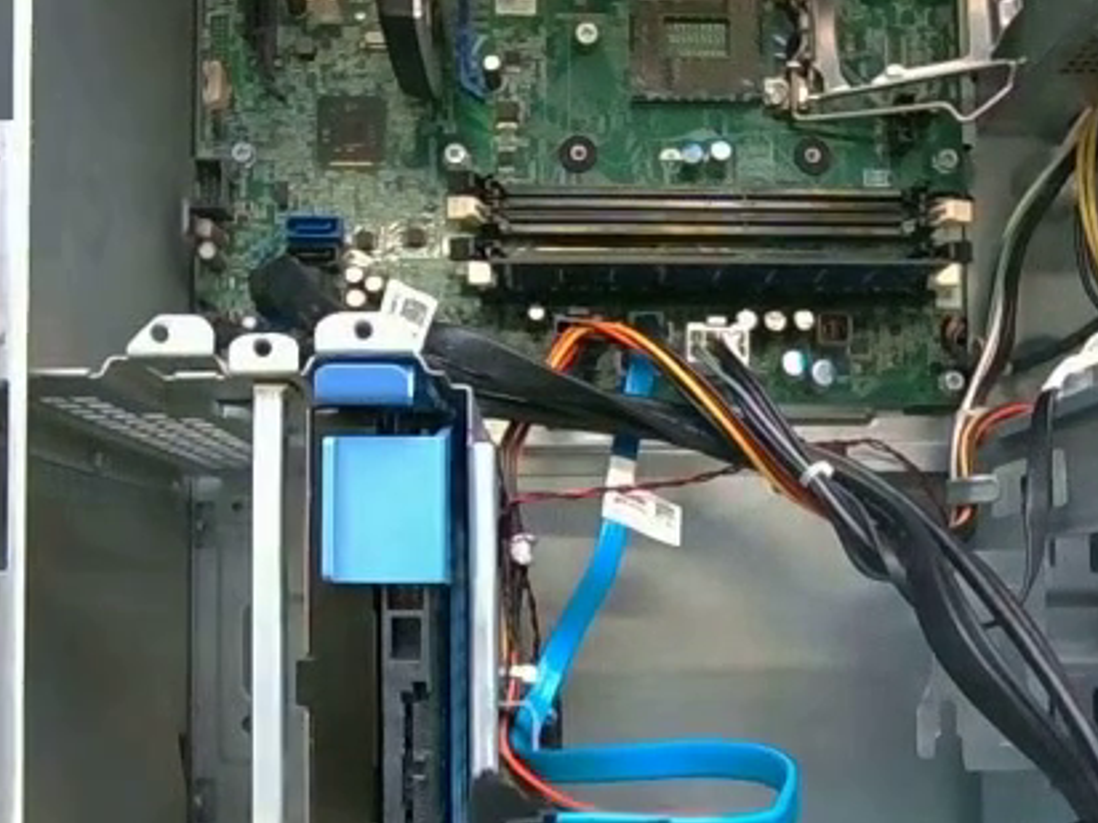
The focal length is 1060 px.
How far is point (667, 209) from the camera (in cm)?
32.7
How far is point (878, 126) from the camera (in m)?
0.337
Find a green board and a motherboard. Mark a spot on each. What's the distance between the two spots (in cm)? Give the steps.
Green board: pixel (313, 131), depth ≈ 33.0 cm
Motherboard: pixel (515, 113), depth ≈ 33.1 cm
Offset across the image ≈ 6.4 cm
Depth offset = 33.1 - 33.0 = 0.1 cm
Straight-line distance = √(offset across the image² + depth offset²) = √(6.4² + 0.1²) = 6.4 cm
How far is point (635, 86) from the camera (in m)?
0.334
